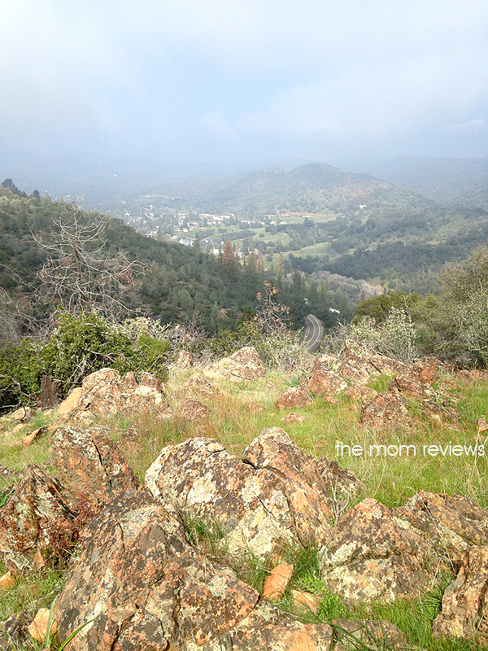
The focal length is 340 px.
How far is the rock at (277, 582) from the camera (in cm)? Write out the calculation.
Endpoints: (286, 564), (269, 600)
Real size ≈ 23.9 cm
Size in the image = sqrt((286 - 269)^2 + (600 - 564)^2) = 40 px
Depth = focal length * real size / size in the image = 340 * 23.9 / 40 = 203.1 cm
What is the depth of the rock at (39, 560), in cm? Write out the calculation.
Endpoints: (36, 551), (44, 566)
Real size ≈ 11.6 cm
Size in the image = sqrt((44 - 36)^2 + (566 - 551)^2) = 17 px
Depth = focal length * real size / size in the image = 340 * 11.6 / 17 = 232.0 cm
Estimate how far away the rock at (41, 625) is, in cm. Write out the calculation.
Endpoints: (29, 633), (52, 615)
Real size ≈ 15.0 cm
Size in the image = sqrt((52 - 29)^2 + (633 - 615)^2) = 29 px
Depth = focal length * real size / size in the image = 340 * 15.0 / 29 = 175.9 cm
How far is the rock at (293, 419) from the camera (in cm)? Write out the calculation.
Endpoints: (281, 420), (304, 418)
Real size ≈ 32.8 cm
Size in the image = sqrt((304 - 281)^2 + (420 - 418)^2) = 23 px
Depth = focal length * real size / size in the image = 340 * 32.8 / 23 = 484.9 cm
